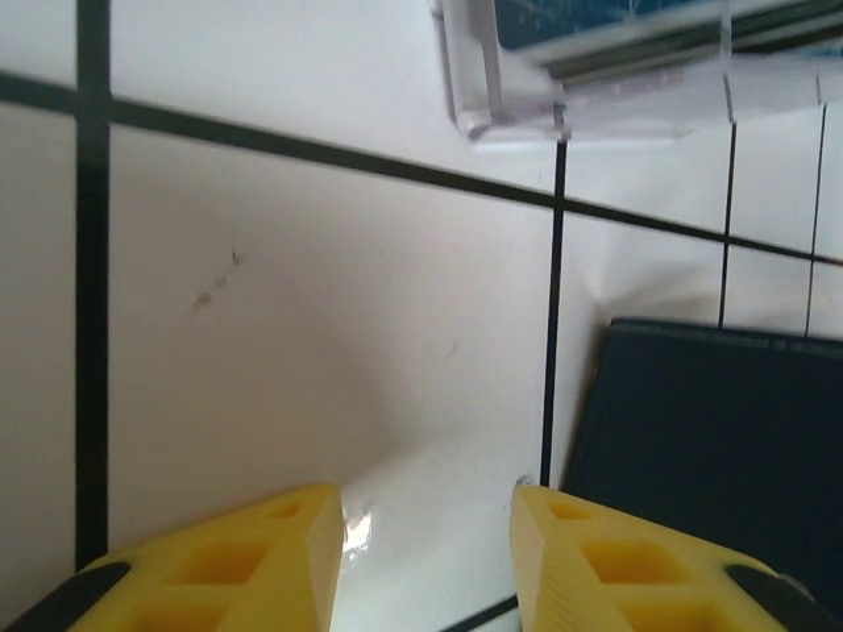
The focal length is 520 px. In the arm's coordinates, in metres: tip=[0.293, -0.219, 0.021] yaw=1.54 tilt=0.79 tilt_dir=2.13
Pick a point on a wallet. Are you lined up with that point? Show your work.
Wallet: pixel (713, 447)
Going straight down, the gripper lands at: (386, 488)
Offset right in the image ≈ 0.064 m
Offset up in the image ≈ 0.004 m
Image right, in the arm's axes = (cos(yaw), sin(yaw)) = (cos(1.54), sin(1.54)) = (0.031, 1.000)
Image up, in the arm's axes = (-sin(yaw), cos(yaw)) = (-1.000, 0.031)
Move = offset right · image right + offset up · image up = 0.064 · (0.031, 1.000) + 0.004 · (-1.000, 0.031) = (-0.002, 0.064) m
New position = tip + move = (0.293, -0.219) + (-0.002, 0.064) = (0.291, -0.155) m
Length of the move = √((-0.002)² + 0.064²) = 0.064 m
Lined up (within 0.02 m)? 0.064 ≥ 0.02, so no
